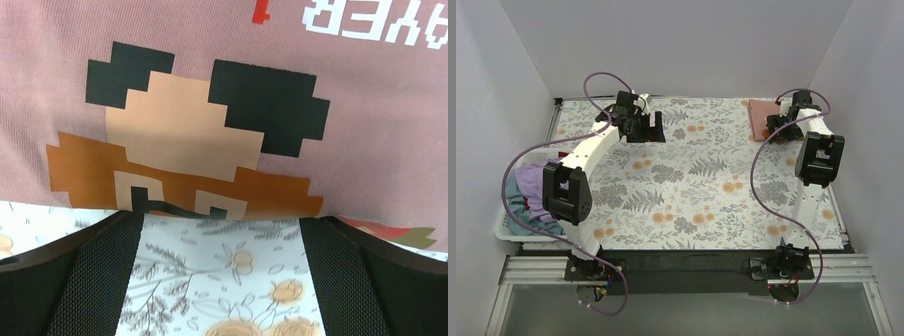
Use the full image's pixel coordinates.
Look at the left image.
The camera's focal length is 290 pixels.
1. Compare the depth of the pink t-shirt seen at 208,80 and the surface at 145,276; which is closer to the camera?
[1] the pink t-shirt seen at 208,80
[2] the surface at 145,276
[1]
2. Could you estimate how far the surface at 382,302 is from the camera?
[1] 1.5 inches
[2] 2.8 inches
[2]
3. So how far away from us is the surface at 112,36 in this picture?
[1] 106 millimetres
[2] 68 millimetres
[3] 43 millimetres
[1]
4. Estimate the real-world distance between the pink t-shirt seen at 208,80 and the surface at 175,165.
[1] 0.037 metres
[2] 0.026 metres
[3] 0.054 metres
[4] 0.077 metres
[1]
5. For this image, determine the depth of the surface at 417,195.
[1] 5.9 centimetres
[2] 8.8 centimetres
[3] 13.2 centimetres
[3]
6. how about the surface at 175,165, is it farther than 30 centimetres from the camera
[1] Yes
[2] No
[2]
